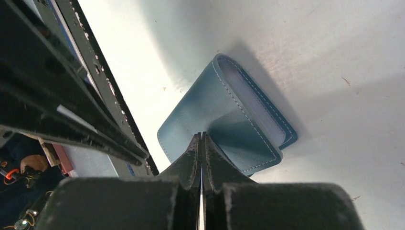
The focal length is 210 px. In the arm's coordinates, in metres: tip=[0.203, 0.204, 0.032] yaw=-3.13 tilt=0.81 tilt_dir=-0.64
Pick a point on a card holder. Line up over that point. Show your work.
Card holder: at (224, 112)
Going straight down, the gripper lands at: (223, 125)
Error right in the picture ≈ 0.016 m
Error up in the picture ≈ 0.024 m
Picture right, in the arm's axes = (cos(yaw), sin(yaw)) = (cos(-3.13), sin(-3.13)) = (-1.000, -0.012)
Picture up, in the arm's axes = (-sin(yaw), cos(yaw)) = (0.012, -1.000)
Move = error right × picture right + error up × picture up = 0.016 × (-1.000, -0.012) + 0.024 × (0.012, -1.000) = (-0.016, -0.024) m
Goal = tip + move = (0.203, 0.204) + (-0.016, -0.024) = (0.187, 0.180) m
Distance to move = √((-0.016)² + (-0.024)²) = 0.029 m
Lined up before the move (within 0.02 m)? 0.029 ≥ 0.02, so no
